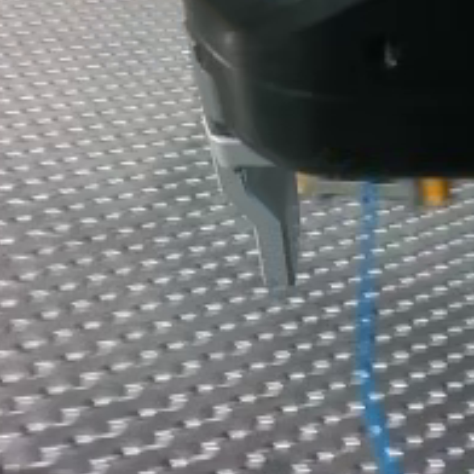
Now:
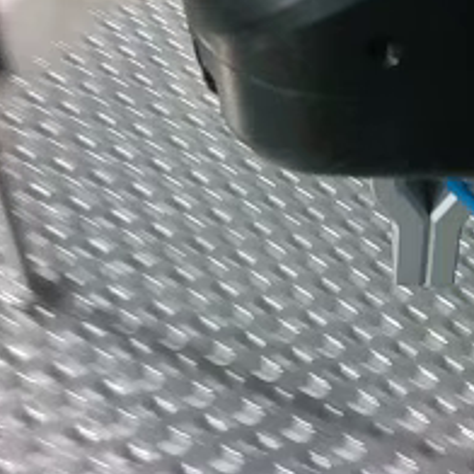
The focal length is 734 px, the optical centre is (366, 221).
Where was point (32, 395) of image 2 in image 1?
out of view
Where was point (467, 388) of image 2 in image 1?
[110, 427]
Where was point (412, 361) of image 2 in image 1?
[57, 406]
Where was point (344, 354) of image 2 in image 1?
out of view
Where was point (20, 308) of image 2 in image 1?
out of view
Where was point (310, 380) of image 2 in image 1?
out of view
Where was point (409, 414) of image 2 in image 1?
[42, 457]
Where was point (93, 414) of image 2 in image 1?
out of view
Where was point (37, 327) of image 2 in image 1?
out of view
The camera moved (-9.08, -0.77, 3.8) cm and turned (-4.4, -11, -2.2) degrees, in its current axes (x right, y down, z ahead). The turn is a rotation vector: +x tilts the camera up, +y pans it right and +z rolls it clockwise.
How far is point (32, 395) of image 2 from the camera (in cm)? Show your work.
Same point in image 1: out of view, so can't triangulate
Estimated depth ≈ 27.1 cm
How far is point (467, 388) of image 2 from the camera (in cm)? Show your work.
Same point in image 1: (110, 427)
Lens distortion: small
With the camera's turn undone = (110, 427) rotated by (4.4, 11, 2.2) degrees = (257, 353)
Shift in x = 257 - 467 = -210 px
Pixels from centre = 257 - 366 = -109 px
Depth = (focal length × move right - pixels from centre × move ahead) / shift = (734 × (-9.08) - (-109) × 3.8) / (-210) = (-6664.72 - (-414.2)) / (-210) = -6250.52 / (-210) = 29.8 cm
